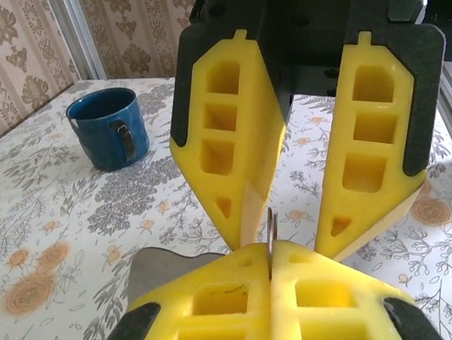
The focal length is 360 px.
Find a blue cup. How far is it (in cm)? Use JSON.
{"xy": [106, 120], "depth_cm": 43.4}
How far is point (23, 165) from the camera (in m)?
0.520
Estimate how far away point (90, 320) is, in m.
0.304
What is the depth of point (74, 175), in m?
0.484
